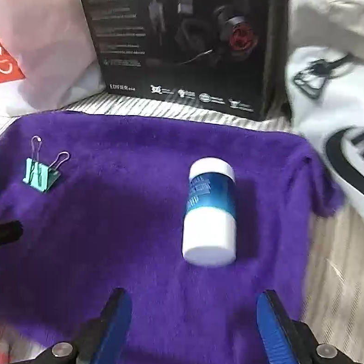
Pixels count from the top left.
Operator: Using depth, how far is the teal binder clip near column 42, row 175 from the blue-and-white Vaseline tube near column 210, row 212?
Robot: 18.2 cm
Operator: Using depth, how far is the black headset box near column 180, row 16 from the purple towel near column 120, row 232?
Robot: 21.2 cm
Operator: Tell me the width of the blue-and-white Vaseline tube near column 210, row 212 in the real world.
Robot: 3.6 cm
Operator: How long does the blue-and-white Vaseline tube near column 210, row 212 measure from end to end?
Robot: 8.3 cm
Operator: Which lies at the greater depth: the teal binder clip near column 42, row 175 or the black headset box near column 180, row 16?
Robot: The teal binder clip
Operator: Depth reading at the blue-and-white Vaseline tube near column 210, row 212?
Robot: 19.1 cm
